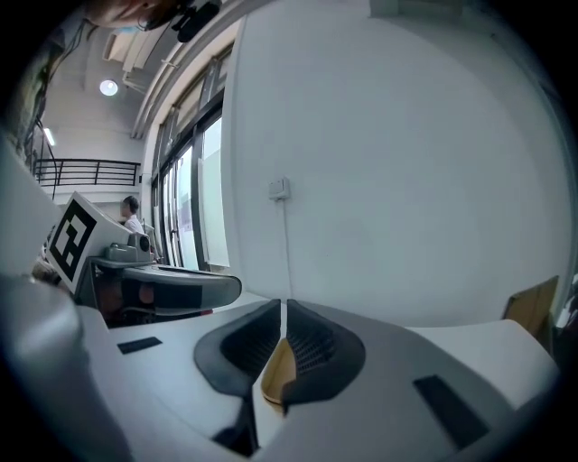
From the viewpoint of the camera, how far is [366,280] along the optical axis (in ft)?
1.428

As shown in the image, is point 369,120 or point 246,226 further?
point 246,226

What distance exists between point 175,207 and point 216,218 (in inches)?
45.76

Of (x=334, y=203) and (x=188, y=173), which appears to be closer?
(x=334, y=203)

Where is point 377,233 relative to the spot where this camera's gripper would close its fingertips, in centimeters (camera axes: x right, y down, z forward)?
(31.4, -4.7, 30.6)

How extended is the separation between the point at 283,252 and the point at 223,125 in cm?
88.5

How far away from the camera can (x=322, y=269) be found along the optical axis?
1.693 feet

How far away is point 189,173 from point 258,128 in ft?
5.025

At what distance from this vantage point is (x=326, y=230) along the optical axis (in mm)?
500

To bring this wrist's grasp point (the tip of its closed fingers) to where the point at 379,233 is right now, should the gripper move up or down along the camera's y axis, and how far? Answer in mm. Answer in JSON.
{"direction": "up", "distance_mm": 47}

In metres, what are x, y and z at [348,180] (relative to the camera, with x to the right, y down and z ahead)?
(0.218, -0.181, 0.448)

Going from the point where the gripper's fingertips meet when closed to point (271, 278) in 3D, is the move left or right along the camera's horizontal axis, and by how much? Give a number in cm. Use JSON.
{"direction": "left", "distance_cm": 7.1}

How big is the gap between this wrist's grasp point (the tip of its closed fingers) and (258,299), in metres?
0.605

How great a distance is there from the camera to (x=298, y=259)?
565mm

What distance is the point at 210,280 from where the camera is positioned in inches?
3.98

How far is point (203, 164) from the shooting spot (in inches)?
56.21

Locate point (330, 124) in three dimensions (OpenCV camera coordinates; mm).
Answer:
(171, -427, 450)

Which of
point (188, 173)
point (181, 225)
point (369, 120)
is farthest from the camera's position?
point (181, 225)

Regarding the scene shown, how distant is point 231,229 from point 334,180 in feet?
1.862

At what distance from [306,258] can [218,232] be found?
1.128m

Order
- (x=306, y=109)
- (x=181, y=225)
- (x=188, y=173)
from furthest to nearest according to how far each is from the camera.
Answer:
(x=181, y=225) → (x=188, y=173) → (x=306, y=109)

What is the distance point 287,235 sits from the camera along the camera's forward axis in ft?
1.906

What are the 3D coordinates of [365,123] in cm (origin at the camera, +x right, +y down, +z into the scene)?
(29.2, -40.7, 38.9)

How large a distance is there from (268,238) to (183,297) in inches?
21.51

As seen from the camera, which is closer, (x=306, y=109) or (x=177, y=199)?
(x=306, y=109)

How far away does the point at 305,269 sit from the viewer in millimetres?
552

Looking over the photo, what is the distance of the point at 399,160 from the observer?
35.6 centimetres
